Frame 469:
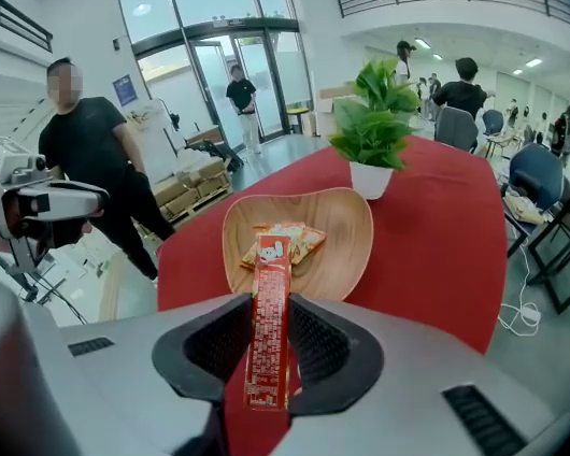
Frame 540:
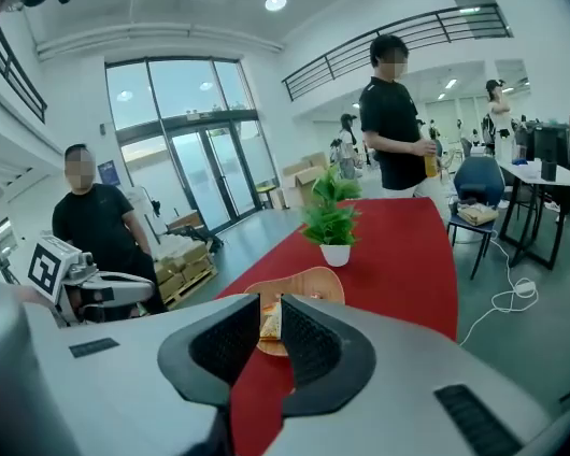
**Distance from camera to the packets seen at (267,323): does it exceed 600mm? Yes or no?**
no

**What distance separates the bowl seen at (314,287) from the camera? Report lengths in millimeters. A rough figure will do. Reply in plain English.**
Looks like 427mm.

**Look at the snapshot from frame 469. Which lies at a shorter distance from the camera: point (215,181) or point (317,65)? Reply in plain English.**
Point (215,181) is in front.

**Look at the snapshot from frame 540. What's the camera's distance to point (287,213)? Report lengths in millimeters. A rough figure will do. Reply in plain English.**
That's 3489mm.

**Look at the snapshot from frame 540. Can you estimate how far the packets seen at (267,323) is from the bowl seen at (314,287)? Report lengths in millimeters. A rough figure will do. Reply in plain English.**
Roughly 157mm in a straight line.

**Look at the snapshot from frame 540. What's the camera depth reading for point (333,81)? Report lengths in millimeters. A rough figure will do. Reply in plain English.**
The depth is 3208mm.

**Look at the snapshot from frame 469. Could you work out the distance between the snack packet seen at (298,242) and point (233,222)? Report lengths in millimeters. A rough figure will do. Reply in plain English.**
Roughly 123mm.

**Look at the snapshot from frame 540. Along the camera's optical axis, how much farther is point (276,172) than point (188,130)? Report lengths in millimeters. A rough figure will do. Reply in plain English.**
Something like 1725mm.

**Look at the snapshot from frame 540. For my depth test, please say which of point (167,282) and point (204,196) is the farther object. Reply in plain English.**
Point (204,196), by depth.

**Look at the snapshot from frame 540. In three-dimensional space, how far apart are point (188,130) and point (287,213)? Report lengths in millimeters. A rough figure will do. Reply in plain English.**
Close to 2808mm.

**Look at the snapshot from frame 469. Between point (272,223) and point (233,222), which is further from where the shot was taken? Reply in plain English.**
That's point (272,223).

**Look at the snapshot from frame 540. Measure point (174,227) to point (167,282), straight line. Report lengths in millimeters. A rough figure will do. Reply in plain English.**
It comes to 1221mm.

